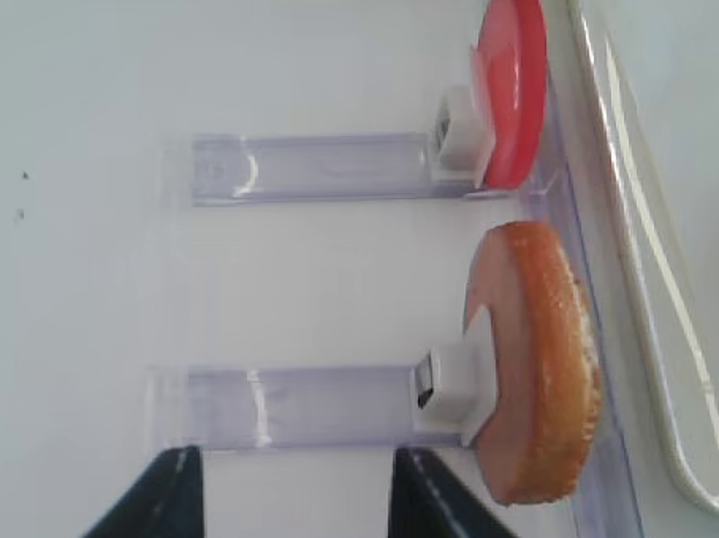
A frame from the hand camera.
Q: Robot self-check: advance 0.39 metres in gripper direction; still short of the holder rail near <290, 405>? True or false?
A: false
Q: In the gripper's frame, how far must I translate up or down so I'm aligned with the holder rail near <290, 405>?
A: down 0.084 metres
